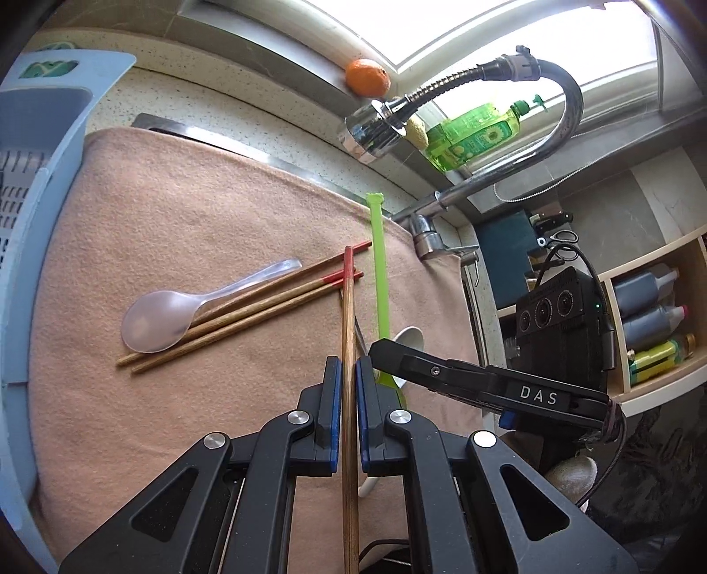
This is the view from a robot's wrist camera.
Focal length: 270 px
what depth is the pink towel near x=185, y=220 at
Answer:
16.5 cm
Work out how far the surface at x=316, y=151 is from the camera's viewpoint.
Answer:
36.9 cm
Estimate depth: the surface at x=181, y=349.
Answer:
14.0 cm
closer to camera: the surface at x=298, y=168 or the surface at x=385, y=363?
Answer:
the surface at x=385, y=363
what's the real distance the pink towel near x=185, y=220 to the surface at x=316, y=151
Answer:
26.9 cm
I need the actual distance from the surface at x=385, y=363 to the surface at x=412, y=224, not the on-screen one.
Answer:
28.9 cm
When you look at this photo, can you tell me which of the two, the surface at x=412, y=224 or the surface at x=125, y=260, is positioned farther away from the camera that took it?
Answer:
the surface at x=412, y=224
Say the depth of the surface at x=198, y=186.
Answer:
17.9 cm
